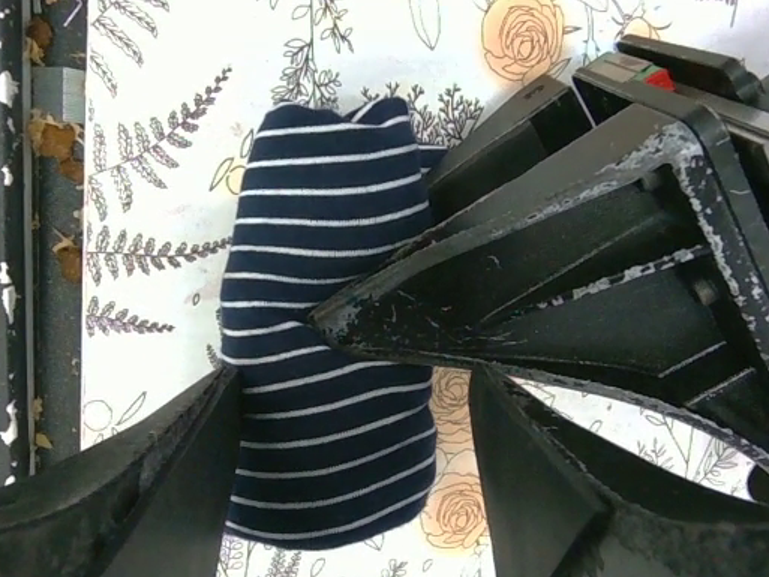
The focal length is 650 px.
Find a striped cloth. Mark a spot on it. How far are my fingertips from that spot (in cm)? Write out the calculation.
Where the fingertips would meet: at (354, 381), depth ≈ 14.9 cm
Striped cloth: at (336, 459), depth ≈ 15.4 cm
Ahead = object depth − fingertip depth = 15.4 − 14.9 = 0.5 cm
Right of the fingertips ≈ -0.4 cm
Down from the fingertips ≈ 1.9 cm
Distance = √(ahead² + right² + down²) = √(0.5² + (-0.4)² + 1.9²) = 2.0 cm
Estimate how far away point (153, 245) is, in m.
0.167
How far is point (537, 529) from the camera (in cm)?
9.4
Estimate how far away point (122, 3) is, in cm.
15.4
